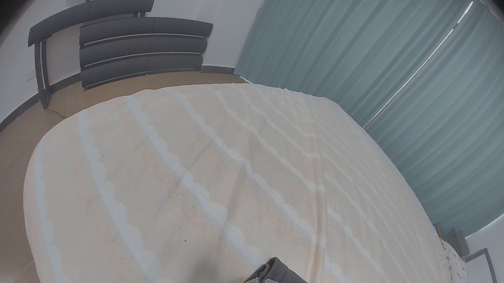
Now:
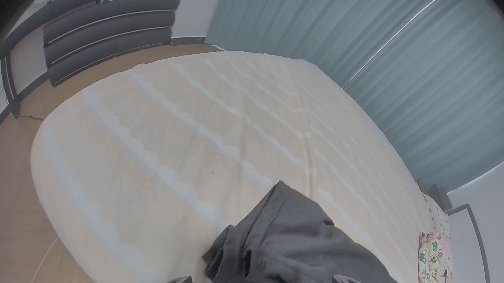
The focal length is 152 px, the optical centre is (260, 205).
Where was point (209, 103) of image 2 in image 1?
[206, 144]
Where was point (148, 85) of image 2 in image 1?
[143, 116]
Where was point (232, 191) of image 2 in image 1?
[205, 269]
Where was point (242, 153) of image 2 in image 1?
[230, 215]
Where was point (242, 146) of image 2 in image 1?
[233, 203]
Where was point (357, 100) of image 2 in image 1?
[377, 141]
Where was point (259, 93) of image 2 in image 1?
[270, 134]
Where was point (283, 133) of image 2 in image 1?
[290, 185]
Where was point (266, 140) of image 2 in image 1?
[267, 195]
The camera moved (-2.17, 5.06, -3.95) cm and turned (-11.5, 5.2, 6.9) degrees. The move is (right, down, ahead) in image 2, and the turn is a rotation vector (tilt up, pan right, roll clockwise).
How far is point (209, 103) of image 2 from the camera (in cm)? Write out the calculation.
In image 1: (206, 144)
Lens distortion: too large to triangulate
Depth by eye ≈ 20.3 cm
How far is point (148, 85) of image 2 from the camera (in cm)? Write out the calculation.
In image 1: (143, 116)
Lens distortion: too large to triangulate
Depth by eye ≈ 15.8 cm
